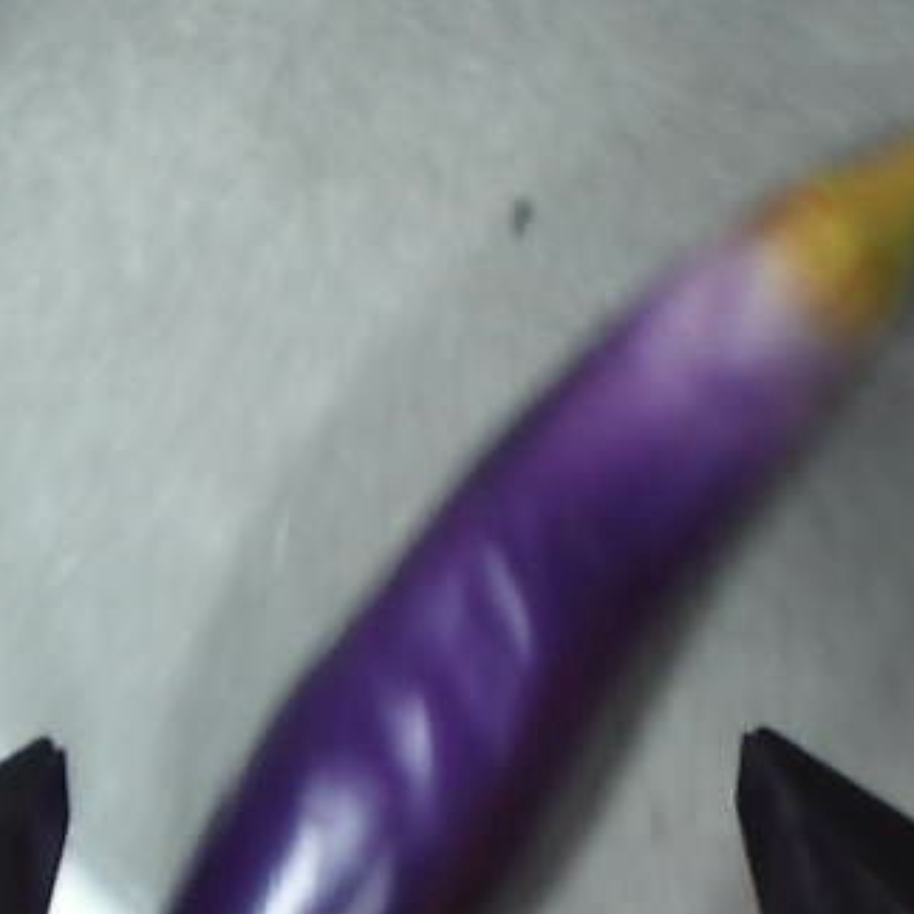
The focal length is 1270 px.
**Question:** I need to know whether the eggplant at (536, 646) is less than 100 mm from the hand's fingertips. (Y/N)
**Answer:** Y

